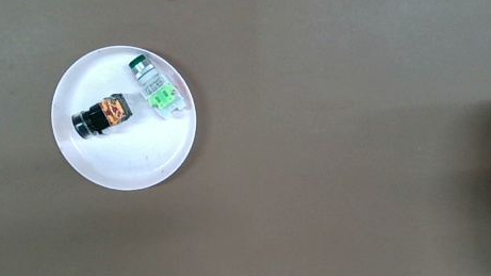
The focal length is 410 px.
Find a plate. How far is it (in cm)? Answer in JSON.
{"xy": [132, 159], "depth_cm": 54.9}
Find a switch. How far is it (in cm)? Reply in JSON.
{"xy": [103, 113], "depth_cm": 50.9}
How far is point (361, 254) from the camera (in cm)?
56.9
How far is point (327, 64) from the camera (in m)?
0.529
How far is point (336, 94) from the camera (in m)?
0.535
